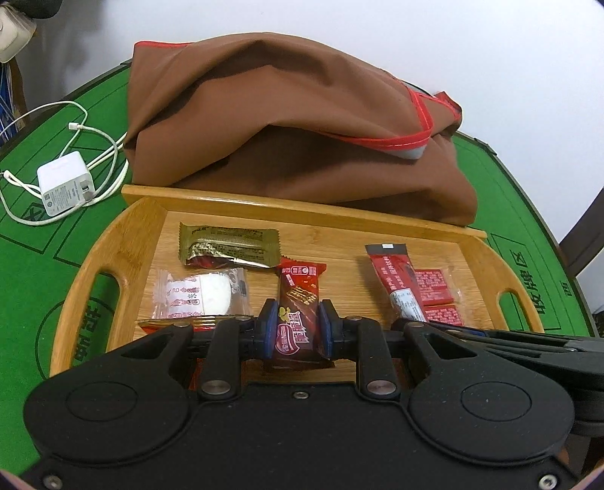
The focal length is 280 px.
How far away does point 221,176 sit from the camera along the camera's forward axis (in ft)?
0.703

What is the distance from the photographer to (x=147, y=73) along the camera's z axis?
0.329 meters

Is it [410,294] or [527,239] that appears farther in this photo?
[527,239]

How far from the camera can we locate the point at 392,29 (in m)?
0.477

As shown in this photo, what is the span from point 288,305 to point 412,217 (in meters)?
0.167

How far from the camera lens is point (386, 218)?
0.814ft

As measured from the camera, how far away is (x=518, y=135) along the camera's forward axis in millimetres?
608

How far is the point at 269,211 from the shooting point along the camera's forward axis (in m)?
0.226

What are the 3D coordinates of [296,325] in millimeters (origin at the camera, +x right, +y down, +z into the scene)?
(-2, 46, 143)

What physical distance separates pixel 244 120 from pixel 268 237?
8.7 centimetres

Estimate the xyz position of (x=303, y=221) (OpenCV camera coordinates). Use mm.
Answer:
(3, -14, 237)

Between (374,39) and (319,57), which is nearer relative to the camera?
(319,57)

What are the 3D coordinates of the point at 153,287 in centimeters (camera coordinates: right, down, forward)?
(-9.9, 3.3, 16.9)

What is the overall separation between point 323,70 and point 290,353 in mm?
226

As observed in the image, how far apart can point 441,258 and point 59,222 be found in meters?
0.369

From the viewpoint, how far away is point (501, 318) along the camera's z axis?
0.689 feet

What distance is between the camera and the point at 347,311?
0.194 meters

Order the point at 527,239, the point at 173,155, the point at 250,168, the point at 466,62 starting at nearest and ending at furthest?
the point at 173,155
the point at 250,168
the point at 527,239
the point at 466,62

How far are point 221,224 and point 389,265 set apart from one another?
0.133 m

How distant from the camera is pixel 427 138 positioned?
22.0 centimetres

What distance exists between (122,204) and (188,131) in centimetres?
10.0

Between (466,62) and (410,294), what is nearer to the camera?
(410,294)

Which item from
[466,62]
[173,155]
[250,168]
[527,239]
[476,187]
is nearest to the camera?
[173,155]
